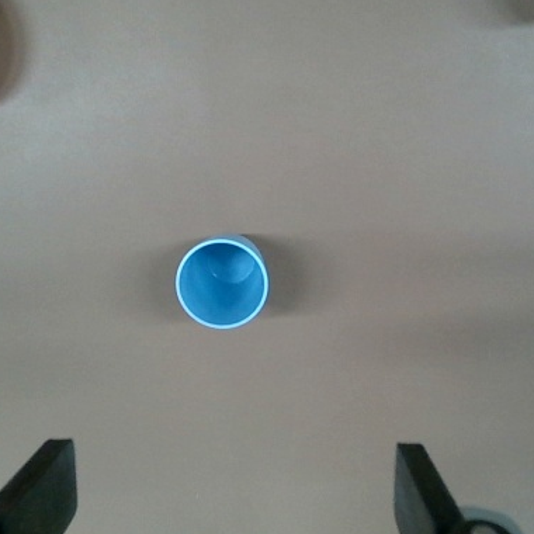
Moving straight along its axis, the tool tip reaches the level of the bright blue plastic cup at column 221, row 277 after 401 millimeters.
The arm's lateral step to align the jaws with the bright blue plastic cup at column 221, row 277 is 42 millimeters left.
